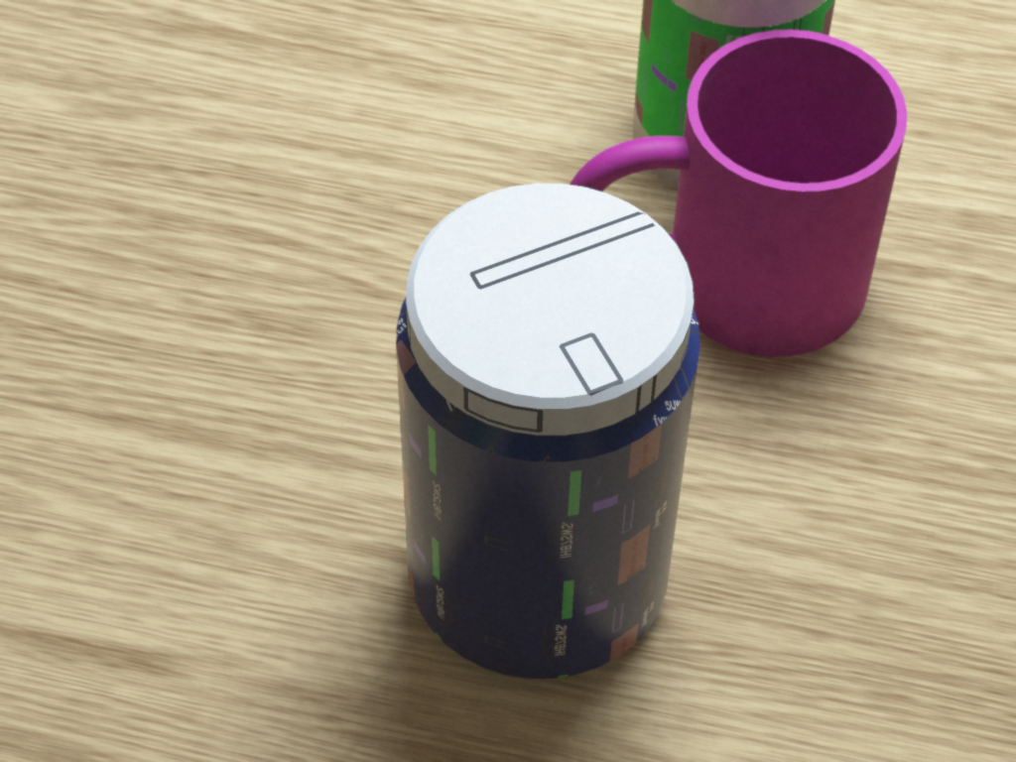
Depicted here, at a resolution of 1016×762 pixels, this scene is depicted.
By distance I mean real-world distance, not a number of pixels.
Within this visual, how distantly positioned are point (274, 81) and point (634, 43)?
12.9 centimetres

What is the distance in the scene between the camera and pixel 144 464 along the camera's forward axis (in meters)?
0.663

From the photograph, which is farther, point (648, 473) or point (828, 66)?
point (828, 66)

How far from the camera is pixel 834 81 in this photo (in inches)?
26.40

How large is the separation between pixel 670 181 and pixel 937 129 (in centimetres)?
9.8

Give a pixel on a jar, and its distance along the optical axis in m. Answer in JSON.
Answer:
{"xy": [544, 426], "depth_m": 0.517}

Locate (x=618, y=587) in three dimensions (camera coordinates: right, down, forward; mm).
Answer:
(30, 56, 584)

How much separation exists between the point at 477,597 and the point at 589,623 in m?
0.033

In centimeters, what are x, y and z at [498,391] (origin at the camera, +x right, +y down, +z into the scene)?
(-0.2, 0.2, 51.2)

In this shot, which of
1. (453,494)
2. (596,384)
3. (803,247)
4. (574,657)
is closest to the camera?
(596,384)

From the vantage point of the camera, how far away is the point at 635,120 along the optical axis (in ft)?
2.414

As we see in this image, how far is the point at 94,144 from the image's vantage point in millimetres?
740

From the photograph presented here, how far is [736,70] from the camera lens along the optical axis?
667 millimetres

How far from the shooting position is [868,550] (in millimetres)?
647

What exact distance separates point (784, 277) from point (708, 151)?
1.96 inches

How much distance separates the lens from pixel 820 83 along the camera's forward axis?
0.674m

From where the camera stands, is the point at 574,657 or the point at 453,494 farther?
the point at 574,657

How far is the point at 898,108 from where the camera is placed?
25.34 inches
